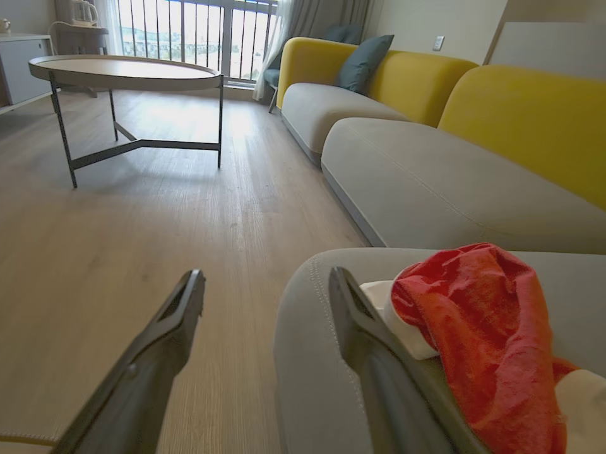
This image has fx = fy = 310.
Q1. Which of the grey seat @ x=314, y=353 and the oval coffee table @ x=124, y=72 is the camera farther from?
A1. oval coffee table

Q2. Which of the point at x=182, y=233 and the point at x=425, y=352 is the camera farther from?
A2. point at x=182, y=233

Q3. Which of the point at x=592, y=174 and the point at x=401, y=113 is the camera farther from?
A3. point at x=401, y=113

